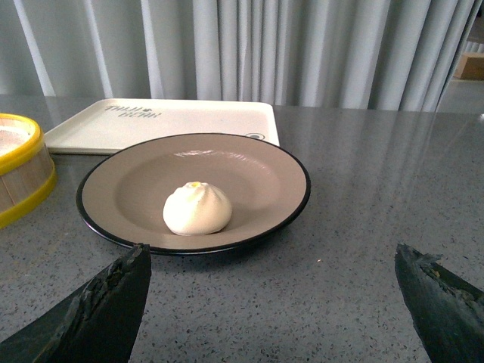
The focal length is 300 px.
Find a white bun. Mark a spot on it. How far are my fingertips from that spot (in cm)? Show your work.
Where the fingertips would meet: at (265, 252), depth ≈ 10.0 cm
White bun: at (197, 209), depth ≈ 23.7 cm
Ahead = object depth - fingertip depth = 23.7 - 10.0 = 13.7 cm
Right of the fingertips ≈ -4.3 cm
Down from the fingertips ≈ -0.3 cm
Straight-line distance = √(ahead² + right² + down²) = √(13.7² + (-4.3)² + (-0.3)²) = 14.4 cm
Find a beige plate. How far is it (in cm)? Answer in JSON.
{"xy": [249, 178], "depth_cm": 35.4}
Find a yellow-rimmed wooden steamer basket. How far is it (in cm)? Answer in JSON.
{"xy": [19, 170], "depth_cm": 31.4}
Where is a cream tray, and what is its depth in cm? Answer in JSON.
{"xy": [190, 122], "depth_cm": 60.2}
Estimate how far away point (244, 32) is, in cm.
61.6
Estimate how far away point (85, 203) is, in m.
0.264
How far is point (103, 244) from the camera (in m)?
0.288
